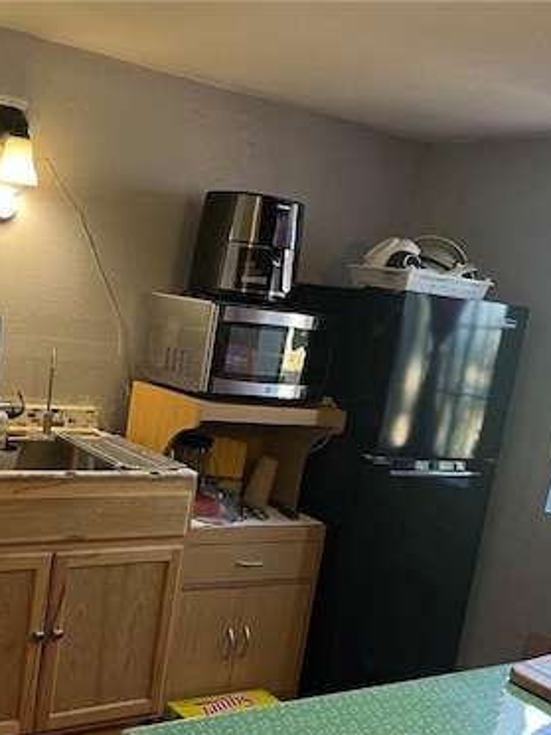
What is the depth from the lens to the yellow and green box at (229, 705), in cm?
288.8
